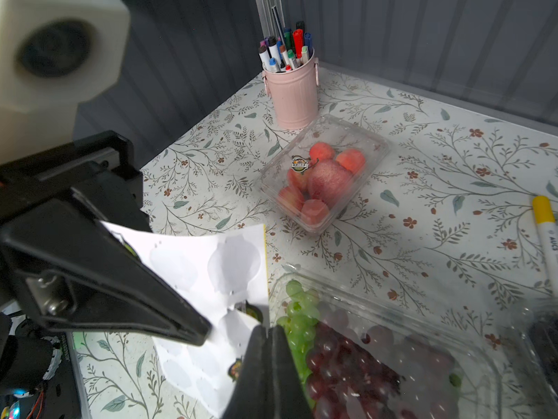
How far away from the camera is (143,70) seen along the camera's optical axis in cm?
50.9

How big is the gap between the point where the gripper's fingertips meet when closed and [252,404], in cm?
3.6

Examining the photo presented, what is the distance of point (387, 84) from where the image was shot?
50.2 cm

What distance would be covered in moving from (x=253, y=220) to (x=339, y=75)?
1.295ft

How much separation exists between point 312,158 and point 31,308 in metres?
0.343

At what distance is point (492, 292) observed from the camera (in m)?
0.278

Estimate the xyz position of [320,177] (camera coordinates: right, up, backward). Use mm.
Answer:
(55, 41, -320)

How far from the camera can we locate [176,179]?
0.491 metres

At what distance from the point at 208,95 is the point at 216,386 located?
26.11 inches

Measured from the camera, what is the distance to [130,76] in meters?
0.499

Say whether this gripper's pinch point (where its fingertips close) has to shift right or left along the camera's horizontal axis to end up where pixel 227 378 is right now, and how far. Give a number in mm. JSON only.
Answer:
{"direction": "left", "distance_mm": 21}

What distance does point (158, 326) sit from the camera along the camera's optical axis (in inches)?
3.77

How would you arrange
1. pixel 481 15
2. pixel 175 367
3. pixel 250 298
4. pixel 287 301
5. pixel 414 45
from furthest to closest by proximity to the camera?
pixel 414 45
pixel 481 15
pixel 287 301
pixel 175 367
pixel 250 298

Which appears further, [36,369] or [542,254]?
[36,369]

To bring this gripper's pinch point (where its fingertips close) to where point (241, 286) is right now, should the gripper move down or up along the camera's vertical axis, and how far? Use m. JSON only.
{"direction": "up", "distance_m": 0.022}

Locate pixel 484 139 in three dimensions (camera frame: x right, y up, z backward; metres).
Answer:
(0.325, 0.103, -0.381)

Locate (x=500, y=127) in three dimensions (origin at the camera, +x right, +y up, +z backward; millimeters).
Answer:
(356, 123, -387)

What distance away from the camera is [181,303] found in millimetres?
93

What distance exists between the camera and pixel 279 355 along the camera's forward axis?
7.6cm

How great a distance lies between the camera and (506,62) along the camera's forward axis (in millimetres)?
378

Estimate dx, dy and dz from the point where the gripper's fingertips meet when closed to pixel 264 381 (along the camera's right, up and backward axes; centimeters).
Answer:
(-0.2, 0.2, 2.6)

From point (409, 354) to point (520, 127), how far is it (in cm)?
39.0

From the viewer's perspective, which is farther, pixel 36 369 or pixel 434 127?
pixel 434 127

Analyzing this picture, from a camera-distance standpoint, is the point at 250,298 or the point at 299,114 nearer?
the point at 250,298

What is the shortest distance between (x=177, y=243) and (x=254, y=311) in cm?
4.1

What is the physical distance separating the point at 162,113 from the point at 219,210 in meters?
0.334

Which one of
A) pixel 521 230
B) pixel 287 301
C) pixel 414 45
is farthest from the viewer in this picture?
pixel 414 45
